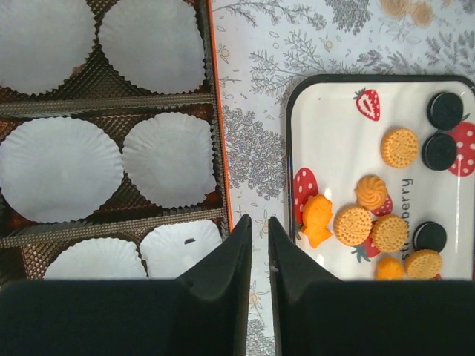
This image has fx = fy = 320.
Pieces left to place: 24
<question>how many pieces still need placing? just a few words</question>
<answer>24 pieces left</answer>
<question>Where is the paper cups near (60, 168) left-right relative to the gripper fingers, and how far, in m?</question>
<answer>0.185 to the left</answer>
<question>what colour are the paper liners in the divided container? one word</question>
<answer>White</answer>
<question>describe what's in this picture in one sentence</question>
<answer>A dark gripper hangs over a patterned tablecloth, with white paper liners in a divided brown container on the left and a strawberry-print tray of small cookie-like pieces on the right.</answer>
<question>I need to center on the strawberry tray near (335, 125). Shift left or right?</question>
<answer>right</answer>
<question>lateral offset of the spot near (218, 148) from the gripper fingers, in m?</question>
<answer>0.041 to the left</answer>
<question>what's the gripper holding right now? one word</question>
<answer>Nothing</answer>
